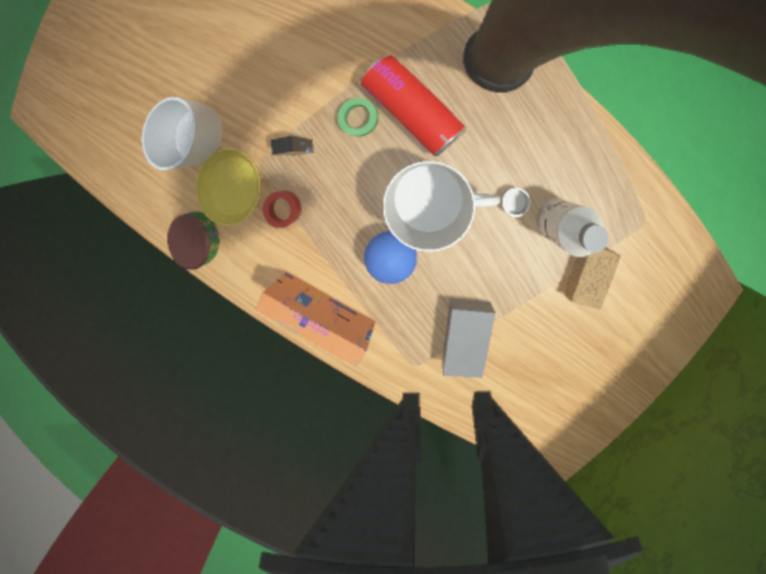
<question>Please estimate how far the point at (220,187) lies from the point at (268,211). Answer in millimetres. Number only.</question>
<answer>95</answer>
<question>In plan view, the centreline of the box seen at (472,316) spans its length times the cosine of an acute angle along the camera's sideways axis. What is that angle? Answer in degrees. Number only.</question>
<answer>87</answer>
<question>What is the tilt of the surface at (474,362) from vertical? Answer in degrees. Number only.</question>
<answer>90</answer>
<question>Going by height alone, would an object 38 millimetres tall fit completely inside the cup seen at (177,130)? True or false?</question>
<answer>true</answer>
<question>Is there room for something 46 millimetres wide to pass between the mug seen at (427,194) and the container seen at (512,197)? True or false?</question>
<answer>false</answer>
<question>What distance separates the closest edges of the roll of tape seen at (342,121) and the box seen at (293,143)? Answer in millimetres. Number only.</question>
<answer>43</answer>
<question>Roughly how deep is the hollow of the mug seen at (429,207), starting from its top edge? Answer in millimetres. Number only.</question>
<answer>92</answer>
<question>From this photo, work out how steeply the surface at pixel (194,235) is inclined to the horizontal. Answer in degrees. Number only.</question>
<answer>1</answer>
